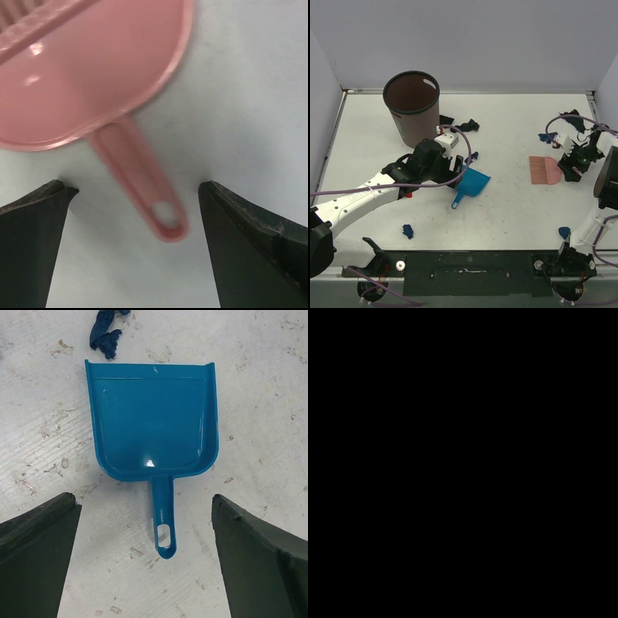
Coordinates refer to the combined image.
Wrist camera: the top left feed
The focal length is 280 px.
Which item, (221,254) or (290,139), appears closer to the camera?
(221,254)

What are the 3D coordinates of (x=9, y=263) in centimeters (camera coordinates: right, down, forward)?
(-4.3, 3.3, 8.0)

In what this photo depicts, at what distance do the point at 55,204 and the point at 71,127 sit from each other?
0.037 meters

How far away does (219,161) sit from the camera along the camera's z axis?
14.2cm

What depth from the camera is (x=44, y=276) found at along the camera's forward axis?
0.368ft

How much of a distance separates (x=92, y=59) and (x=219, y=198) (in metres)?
0.080

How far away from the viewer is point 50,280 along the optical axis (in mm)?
121

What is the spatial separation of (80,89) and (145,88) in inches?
1.12

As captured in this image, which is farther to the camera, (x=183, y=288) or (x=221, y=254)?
(x=183, y=288)

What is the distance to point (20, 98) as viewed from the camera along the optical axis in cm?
12.2

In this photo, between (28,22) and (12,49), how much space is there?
0.042 ft

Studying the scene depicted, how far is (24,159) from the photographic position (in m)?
0.137

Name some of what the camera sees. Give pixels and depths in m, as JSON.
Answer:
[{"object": "brush", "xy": [59, 83], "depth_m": 0.120}]

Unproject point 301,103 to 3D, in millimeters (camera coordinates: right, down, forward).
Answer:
(67, -23, 131)

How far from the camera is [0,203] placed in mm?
149

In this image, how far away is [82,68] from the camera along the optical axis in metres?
0.118

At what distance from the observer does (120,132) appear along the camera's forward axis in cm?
13.2

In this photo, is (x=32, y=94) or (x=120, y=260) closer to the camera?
(x=32, y=94)
